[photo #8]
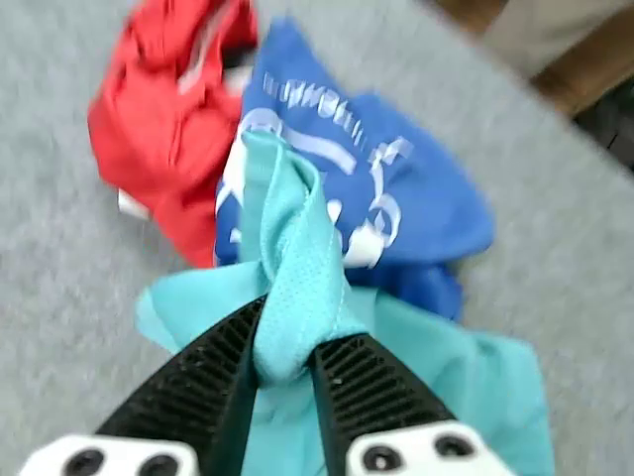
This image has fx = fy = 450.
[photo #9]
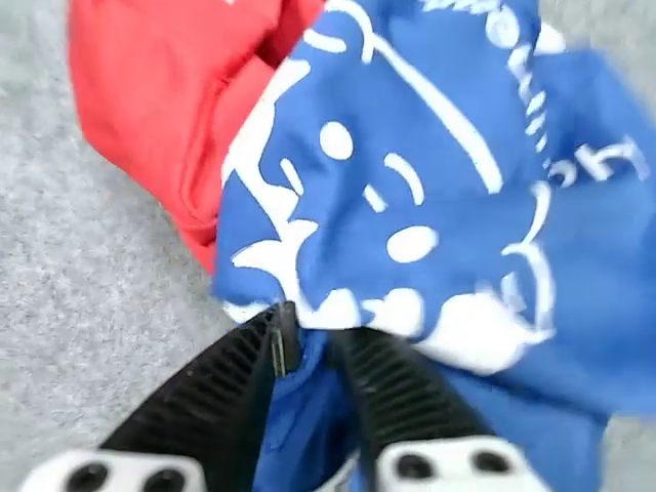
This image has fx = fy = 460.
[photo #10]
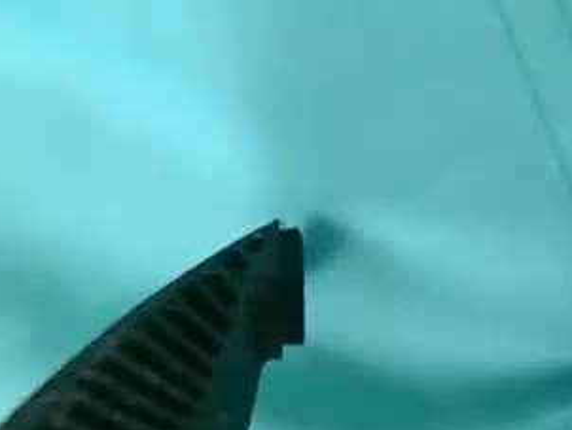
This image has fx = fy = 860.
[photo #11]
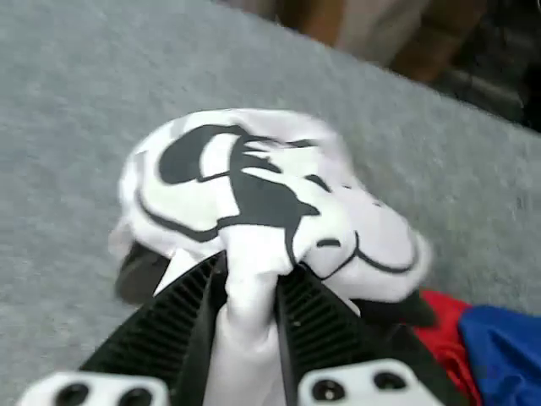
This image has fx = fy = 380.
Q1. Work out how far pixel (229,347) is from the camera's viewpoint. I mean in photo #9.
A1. roughly 11.0 centimetres

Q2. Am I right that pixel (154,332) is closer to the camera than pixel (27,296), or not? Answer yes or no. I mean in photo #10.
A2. yes

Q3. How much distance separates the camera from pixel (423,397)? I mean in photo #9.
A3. roughly 9.3 centimetres

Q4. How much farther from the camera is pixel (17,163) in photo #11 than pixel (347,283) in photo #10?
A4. 21.7 centimetres

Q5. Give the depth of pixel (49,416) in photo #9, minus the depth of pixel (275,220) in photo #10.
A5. 10.0 centimetres

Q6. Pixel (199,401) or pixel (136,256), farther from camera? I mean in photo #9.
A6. pixel (136,256)

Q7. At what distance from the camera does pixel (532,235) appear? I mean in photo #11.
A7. roughly 31.1 centimetres

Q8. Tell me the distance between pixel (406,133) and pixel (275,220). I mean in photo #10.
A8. roughly 2.4 centimetres

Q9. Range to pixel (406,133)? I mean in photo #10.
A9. roughly 12.8 centimetres

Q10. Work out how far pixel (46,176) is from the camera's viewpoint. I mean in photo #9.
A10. roughly 21.1 centimetres

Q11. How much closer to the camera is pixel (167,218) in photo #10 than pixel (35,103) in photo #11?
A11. 23.5 centimetres

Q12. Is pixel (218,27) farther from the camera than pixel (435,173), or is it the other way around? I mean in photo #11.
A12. pixel (218,27)

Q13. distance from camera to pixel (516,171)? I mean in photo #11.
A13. roughly 33.0 centimetres

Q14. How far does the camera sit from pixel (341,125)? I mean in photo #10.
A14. roughly 13.0 centimetres

